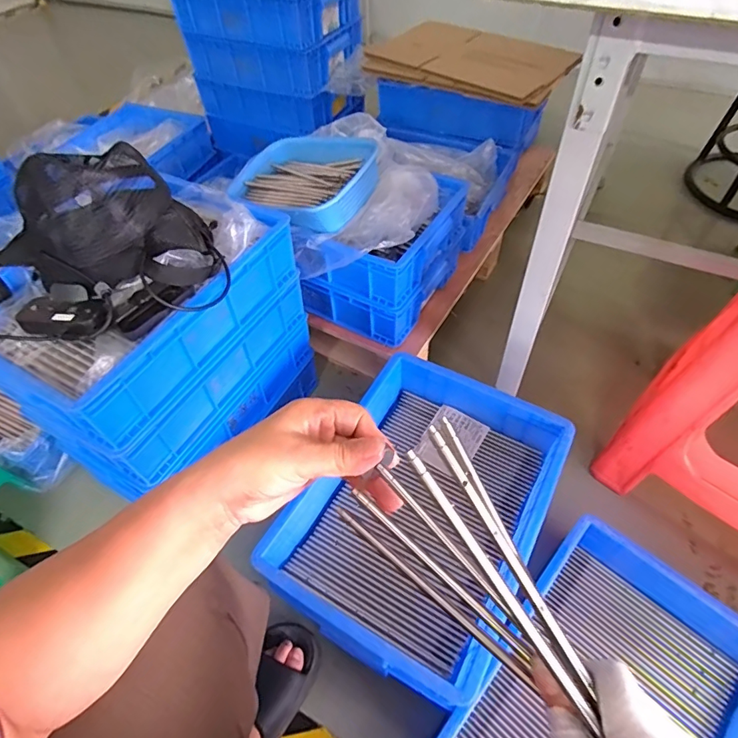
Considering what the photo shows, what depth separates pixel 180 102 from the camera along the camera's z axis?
155.8 centimetres

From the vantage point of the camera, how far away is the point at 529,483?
735 millimetres

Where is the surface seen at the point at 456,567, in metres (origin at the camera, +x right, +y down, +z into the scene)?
(0.062, 0.141, 0.337)

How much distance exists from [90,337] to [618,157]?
1.633 meters

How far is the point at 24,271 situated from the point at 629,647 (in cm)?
100.9

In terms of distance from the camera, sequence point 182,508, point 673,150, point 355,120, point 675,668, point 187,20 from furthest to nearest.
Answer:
point 673,150
point 187,20
point 355,120
point 675,668
point 182,508

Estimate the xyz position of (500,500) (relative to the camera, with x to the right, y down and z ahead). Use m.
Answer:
(0.203, 0.202, 0.730)

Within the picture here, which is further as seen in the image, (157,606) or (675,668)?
(675,668)

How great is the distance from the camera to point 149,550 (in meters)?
0.298

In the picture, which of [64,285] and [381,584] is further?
[381,584]

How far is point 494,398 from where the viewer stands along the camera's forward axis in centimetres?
74.2

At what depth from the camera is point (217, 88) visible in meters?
1.303

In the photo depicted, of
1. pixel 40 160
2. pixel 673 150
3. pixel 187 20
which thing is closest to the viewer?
pixel 40 160

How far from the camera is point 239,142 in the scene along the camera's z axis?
1.397 metres

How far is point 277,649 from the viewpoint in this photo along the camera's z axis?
66.1 cm

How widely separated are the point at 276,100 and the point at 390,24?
1.204 m

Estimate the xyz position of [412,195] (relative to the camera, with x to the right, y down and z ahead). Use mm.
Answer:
(78, -306, 834)

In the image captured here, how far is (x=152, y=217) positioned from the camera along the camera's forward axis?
1.980 feet

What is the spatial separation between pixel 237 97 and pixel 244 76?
0.080m

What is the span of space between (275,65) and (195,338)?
882mm

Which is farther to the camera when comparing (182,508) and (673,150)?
(673,150)

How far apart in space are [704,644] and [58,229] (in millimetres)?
1013

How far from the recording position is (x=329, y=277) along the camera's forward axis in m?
0.875
